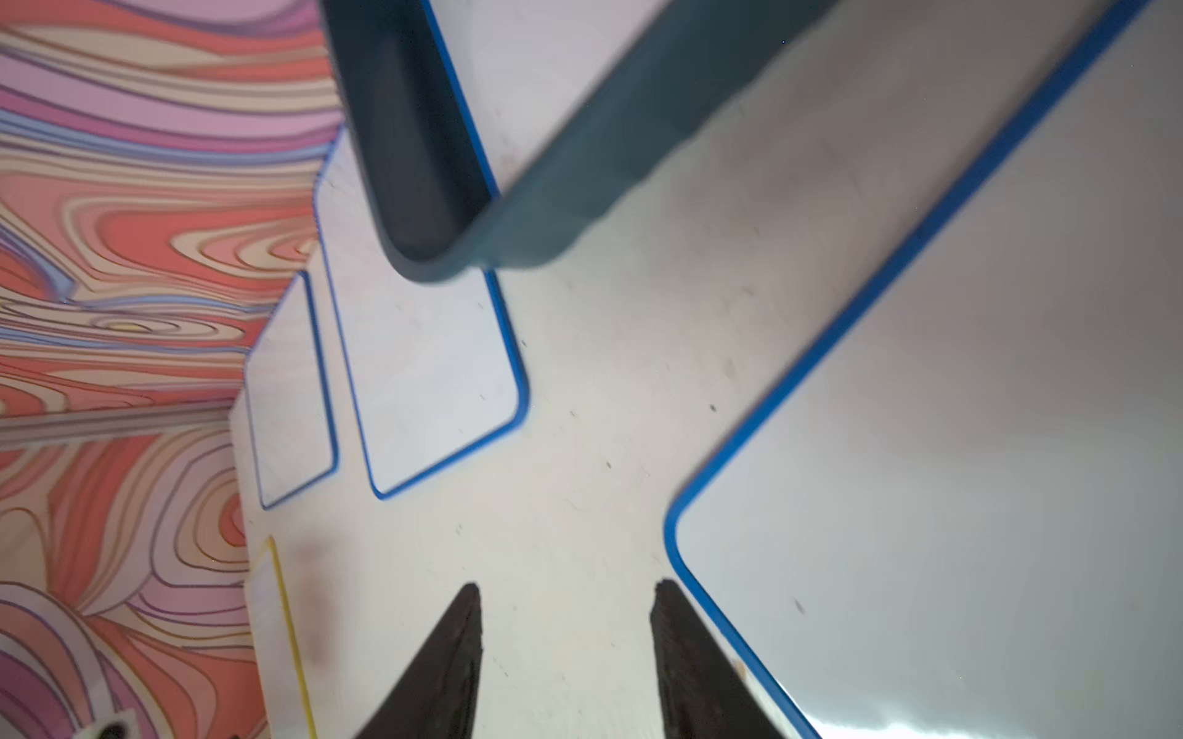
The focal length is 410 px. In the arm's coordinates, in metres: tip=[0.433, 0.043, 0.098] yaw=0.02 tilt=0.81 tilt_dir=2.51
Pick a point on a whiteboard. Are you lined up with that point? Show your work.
Whiteboard: pixel (926, 542)
Where the gripper would land if lowered vertically: (721, 504)
Gap right in the image ≈ 0.063 m
Gap up in the image ≈ 0.002 m
Image right, in the arm's axes = (cos(yaw), sin(yaw)) = (cos(0.02), sin(0.02)) = (1.000, 0.020)
Image up, in the arm's axes = (-sin(yaw), cos(yaw)) = (-0.020, 1.000)
Move = gap right × image right + gap up × image up = 0.063 × (1.000, 0.020) + 0.002 × (-0.020, 1.000) = (0.063, 0.003) m
New position = tip + move = (0.433, 0.043) + (0.063, 0.003) = (0.496, 0.046) m
Length of the move = √(0.063² + 0.003²) = 0.063 m
Lined up (within 0.02 m)? 0.063 ≥ 0.02, so no
